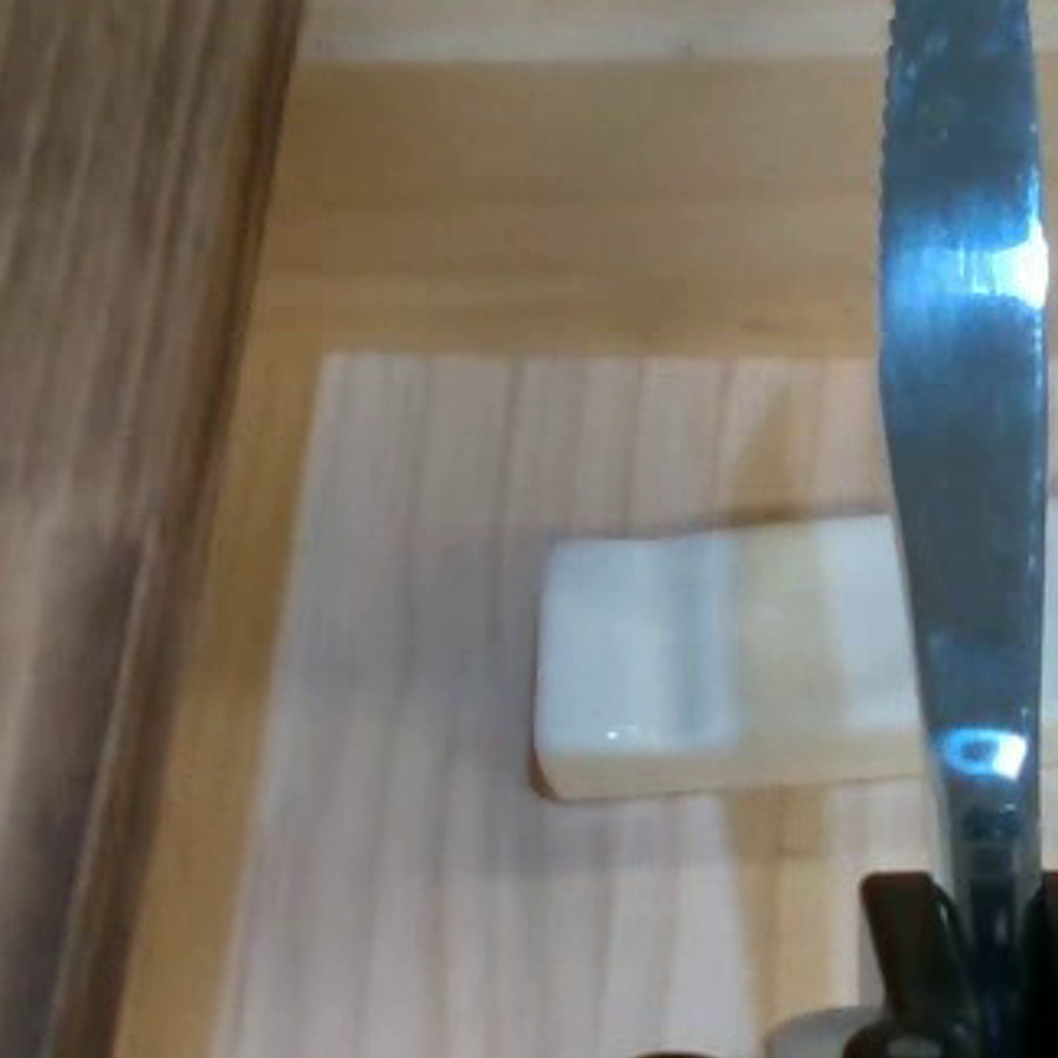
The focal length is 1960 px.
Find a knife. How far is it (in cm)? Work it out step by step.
Location: (965, 239)
Edges: (890, 463), (1046, 463)
Span in the image = 1046 - 890 = 156 px
Real span: about 1.3 cm
Distance from the camera = focal length * real span / span in the image = 1960 * 1.3 / 156 = 16.3 cm
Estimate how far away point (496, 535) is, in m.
0.363
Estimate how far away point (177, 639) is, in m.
0.253
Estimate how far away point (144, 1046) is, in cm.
33.7
